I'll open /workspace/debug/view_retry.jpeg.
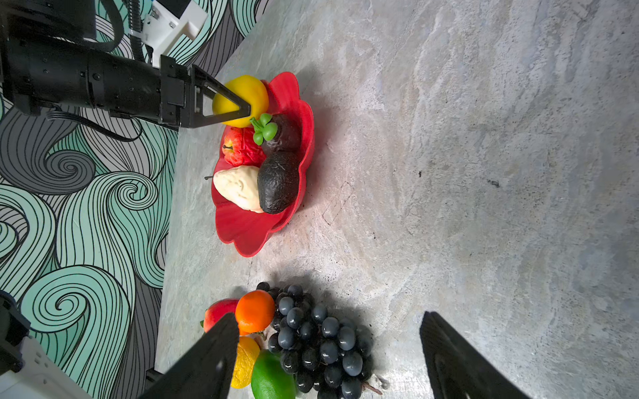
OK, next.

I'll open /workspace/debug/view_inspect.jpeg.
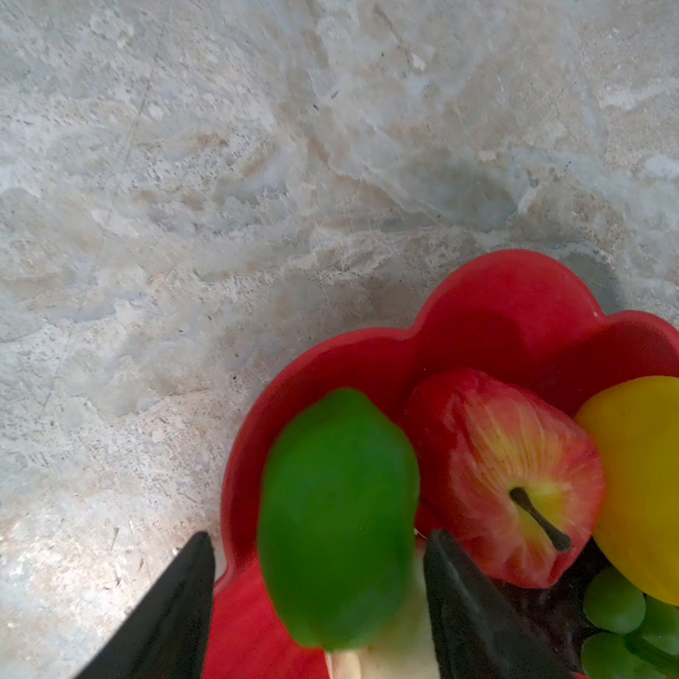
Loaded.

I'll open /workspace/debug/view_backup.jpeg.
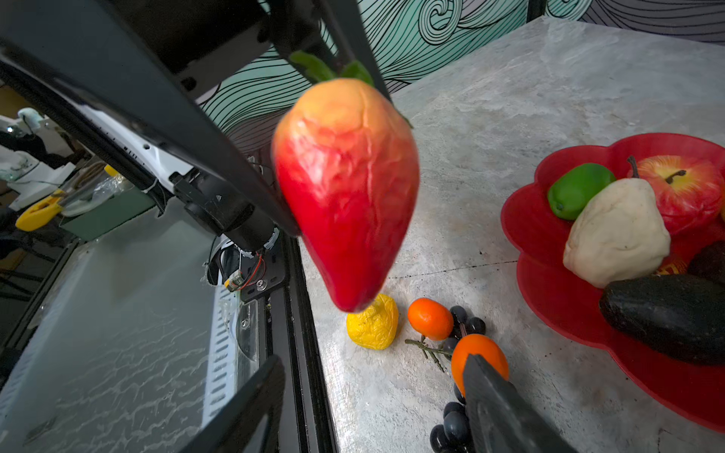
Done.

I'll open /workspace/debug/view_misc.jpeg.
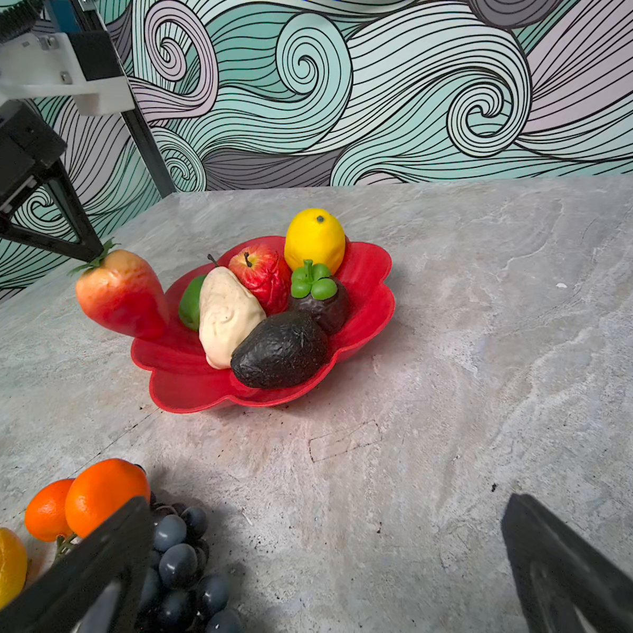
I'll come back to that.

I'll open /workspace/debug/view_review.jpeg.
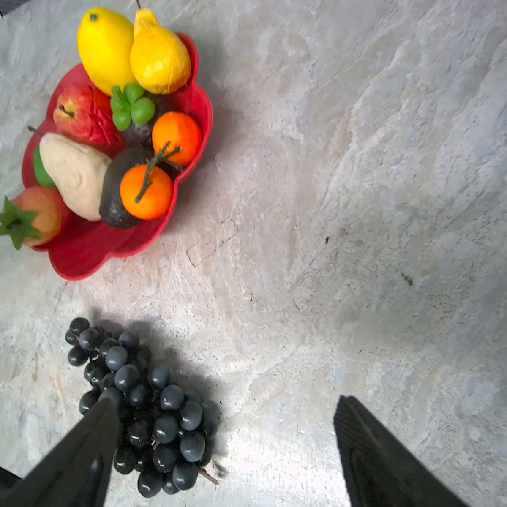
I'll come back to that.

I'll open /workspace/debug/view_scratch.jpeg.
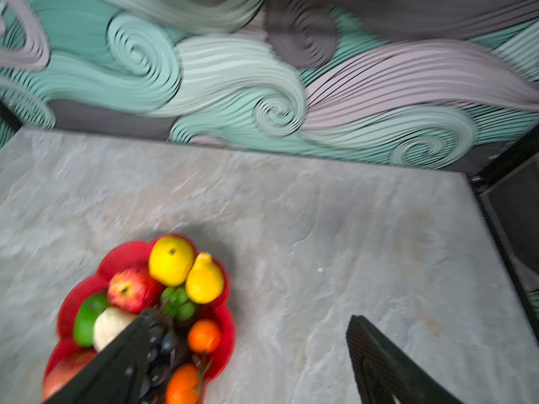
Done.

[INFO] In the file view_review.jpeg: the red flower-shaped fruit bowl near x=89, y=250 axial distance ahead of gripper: 206 mm
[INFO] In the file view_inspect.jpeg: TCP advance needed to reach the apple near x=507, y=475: 26 mm
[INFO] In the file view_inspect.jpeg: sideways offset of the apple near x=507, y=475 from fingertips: Right: 60 mm
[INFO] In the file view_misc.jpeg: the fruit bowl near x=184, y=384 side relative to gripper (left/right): Left
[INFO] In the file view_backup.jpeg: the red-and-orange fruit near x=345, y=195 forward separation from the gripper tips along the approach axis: 6 mm
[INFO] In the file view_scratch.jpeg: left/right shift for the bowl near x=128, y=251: Left: 196 mm
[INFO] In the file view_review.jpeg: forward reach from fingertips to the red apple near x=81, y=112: 257 mm
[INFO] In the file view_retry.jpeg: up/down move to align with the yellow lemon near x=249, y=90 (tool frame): Up: 71 mm
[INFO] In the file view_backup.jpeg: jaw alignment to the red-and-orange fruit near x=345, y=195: Left: 7 mm, up: 62 mm
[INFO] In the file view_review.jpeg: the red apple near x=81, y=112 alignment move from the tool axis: Left: 142 mm, up: 74 mm
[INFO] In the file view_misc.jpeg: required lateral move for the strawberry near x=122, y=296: Left
